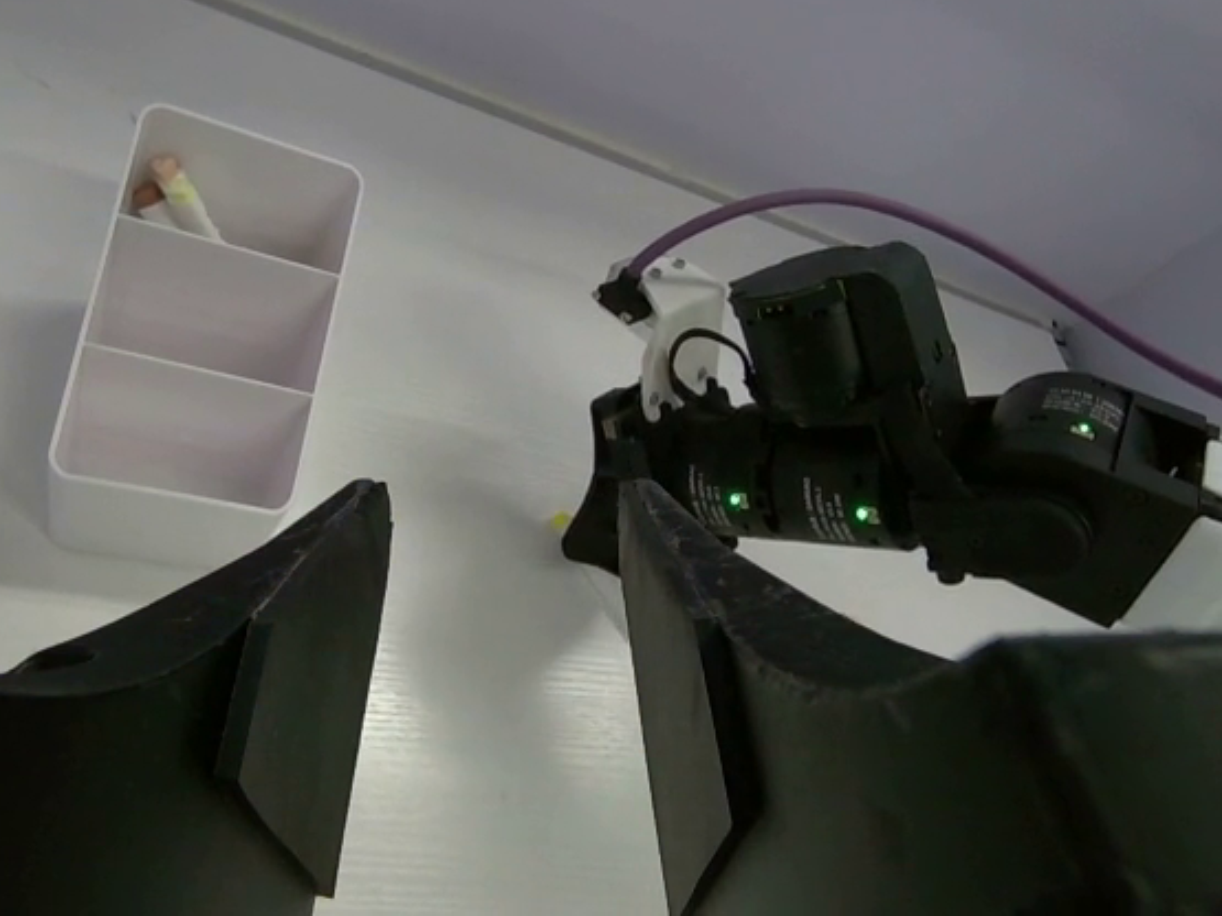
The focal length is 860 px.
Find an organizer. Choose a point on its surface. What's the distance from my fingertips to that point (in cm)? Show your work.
Where the fingertips would meet: pixel (500, 494), depth ~ 14.9 cm
Organizer: pixel (203, 432), depth ~ 38.4 cm
Forward = object depth - fingertip depth = 38.4 - 14.9 = 23.5 cm
Right of the fingertips ~ -14.2 cm
Down from the fingertips ~ -0.2 cm
Straight-line distance = sqrt(forward**2 + right**2 + down**2) = sqrt(23.5**2 + (-14.2)**2 + (-0.2)**2) = 27.5 cm
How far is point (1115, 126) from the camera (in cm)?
78.8
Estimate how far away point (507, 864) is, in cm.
38.8
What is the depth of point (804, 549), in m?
0.58
